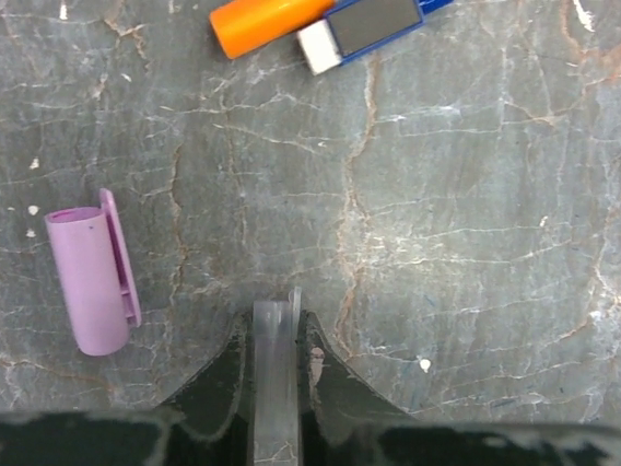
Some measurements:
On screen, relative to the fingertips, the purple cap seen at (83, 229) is higher.
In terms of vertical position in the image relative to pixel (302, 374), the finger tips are further up.
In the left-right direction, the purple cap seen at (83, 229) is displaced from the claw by 0.05 m to the left.
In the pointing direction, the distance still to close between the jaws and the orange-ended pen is 0.04 m.
